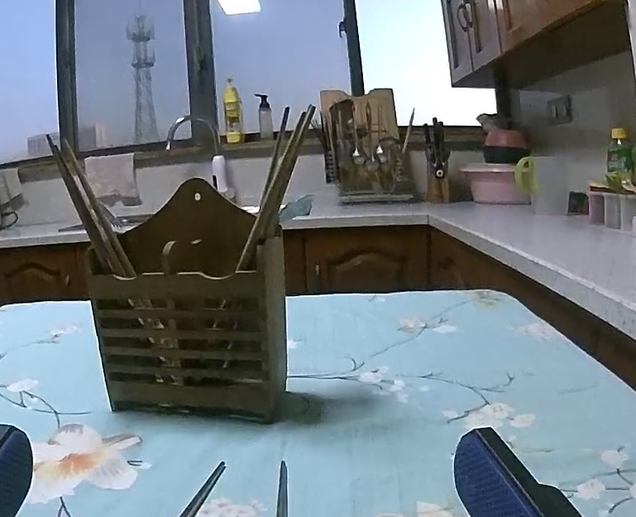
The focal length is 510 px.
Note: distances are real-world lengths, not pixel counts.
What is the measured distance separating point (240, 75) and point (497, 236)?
1519 millimetres

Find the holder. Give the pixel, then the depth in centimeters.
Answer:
(191, 346), 37.2 centimeters

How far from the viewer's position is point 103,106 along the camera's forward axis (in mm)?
2084

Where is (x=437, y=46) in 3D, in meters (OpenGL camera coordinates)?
(0.536, 0.906, -2.031)

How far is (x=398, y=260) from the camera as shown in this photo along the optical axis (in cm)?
144.8

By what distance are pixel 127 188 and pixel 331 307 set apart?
60.51 inches

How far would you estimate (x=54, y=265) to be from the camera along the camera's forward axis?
145.0cm

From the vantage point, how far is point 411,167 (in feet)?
6.201

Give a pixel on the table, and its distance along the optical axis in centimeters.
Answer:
[518, 368], 44.6 centimeters

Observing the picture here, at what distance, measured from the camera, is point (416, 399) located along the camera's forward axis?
1.311 ft

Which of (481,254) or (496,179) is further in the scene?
(496,179)

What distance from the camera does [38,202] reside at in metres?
1.973

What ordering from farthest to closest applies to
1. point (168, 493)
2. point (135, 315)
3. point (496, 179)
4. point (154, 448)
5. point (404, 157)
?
point (404, 157) → point (496, 179) → point (135, 315) → point (154, 448) → point (168, 493)

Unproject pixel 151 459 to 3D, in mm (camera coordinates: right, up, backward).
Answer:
(-110, -137, -313)

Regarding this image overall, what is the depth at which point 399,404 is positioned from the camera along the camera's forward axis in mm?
389

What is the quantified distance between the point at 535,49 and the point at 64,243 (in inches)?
59.84

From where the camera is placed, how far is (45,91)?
2059 millimetres

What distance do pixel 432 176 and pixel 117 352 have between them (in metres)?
1.547

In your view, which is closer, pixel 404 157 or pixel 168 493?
pixel 168 493
